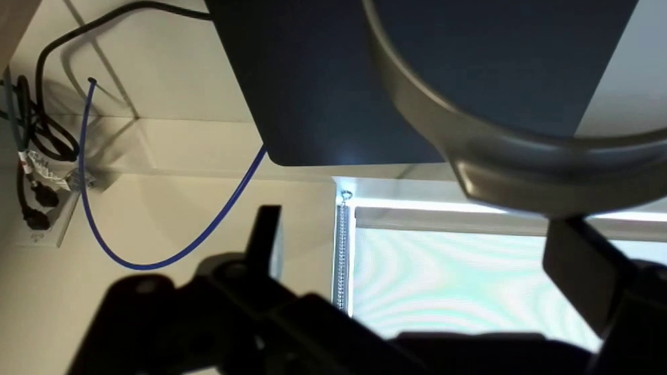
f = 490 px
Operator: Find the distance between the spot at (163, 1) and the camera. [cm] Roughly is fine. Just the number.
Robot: 60
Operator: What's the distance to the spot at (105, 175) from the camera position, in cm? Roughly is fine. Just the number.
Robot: 78
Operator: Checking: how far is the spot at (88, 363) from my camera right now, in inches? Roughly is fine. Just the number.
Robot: 3
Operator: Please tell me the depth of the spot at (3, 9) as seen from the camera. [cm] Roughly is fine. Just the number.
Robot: 22
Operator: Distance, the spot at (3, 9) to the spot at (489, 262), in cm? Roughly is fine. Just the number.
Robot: 77
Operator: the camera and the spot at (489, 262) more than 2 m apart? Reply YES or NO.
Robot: NO
